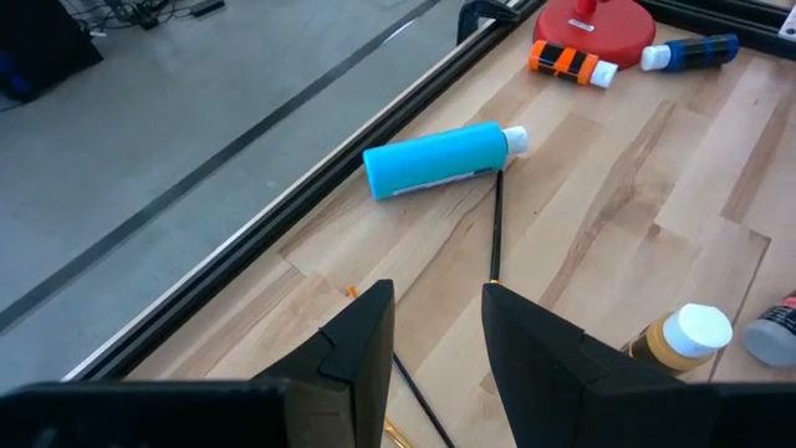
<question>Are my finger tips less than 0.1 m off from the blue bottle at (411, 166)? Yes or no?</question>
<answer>No</answer>
